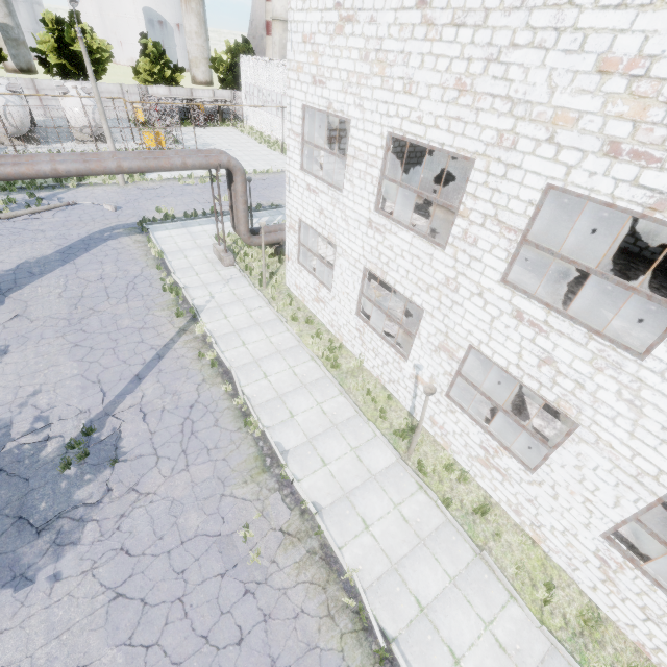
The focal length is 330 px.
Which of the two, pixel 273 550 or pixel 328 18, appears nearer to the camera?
pixel 273 550

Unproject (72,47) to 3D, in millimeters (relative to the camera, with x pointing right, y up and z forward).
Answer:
(-31508, 34527, 40250)

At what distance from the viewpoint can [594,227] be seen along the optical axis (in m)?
13.4

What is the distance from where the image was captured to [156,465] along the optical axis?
30.8 feet

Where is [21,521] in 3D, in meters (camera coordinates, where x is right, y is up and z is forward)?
(-7.49, -4.52, 8.01)

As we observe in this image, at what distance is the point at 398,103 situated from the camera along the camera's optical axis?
27.2 feet

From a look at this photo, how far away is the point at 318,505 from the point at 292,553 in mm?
1281

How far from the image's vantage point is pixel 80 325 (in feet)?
43.8

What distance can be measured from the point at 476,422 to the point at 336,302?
22.6ft

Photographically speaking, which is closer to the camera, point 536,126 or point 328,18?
point 536,126

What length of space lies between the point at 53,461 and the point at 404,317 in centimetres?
1249

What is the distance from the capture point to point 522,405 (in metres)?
11.9

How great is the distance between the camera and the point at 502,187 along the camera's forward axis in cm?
682

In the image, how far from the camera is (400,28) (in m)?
7.65

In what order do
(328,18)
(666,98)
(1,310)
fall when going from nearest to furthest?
(666,98) < (328,18) < (1,310)

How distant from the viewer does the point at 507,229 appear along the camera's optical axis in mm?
7016

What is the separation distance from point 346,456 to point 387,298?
861cm

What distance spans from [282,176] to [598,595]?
33.5 meters

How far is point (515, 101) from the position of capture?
6.18 metres

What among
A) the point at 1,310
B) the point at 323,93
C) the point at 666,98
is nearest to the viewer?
the point at 666,98

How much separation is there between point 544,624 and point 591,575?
158cm

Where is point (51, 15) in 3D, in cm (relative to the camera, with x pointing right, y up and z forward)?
(-3278, 3702, 3878)

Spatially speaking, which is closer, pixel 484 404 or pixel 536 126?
pixel 536 126
